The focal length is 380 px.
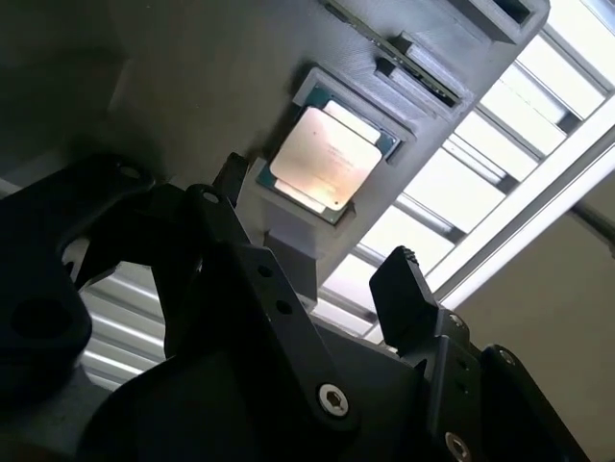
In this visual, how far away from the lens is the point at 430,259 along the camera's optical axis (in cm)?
23.4

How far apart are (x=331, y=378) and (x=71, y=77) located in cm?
17.8

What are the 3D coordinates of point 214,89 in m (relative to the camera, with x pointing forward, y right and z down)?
(0.173, -0.042, -0.064)

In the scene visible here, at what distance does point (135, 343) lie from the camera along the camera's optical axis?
0.269 m

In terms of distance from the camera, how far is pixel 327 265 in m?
0.226

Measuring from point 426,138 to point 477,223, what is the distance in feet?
0.227

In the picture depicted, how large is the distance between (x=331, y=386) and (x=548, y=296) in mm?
1484

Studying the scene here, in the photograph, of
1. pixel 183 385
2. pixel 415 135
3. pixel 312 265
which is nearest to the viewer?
pixel 183 385

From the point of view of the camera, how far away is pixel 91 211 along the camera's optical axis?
8.0 centimetres

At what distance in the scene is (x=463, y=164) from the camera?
0.659 feet

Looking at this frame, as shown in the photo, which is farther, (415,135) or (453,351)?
(415,135)

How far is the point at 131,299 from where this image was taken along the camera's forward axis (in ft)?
0.813

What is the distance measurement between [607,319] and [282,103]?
1.642 meters

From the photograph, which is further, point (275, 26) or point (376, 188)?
point (376, 188)

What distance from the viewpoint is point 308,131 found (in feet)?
0.554

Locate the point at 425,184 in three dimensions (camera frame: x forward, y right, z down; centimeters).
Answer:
(20.7, 6.5, -2.5)

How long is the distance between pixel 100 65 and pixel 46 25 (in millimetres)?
24

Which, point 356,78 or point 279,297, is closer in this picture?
point 279,297

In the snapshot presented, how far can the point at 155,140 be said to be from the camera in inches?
7.26

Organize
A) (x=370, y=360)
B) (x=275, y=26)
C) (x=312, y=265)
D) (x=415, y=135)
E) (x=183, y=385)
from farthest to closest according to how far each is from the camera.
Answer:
(x=312, y=265) → (x=415, y=135) → (x=275, y=26) → (x=370, y=360) → (x=183, y=385)

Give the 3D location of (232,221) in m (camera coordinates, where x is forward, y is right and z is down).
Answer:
(0.100, -0.020, -0.002)

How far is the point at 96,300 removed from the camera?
248 mm

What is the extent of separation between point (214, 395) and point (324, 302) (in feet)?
0.625
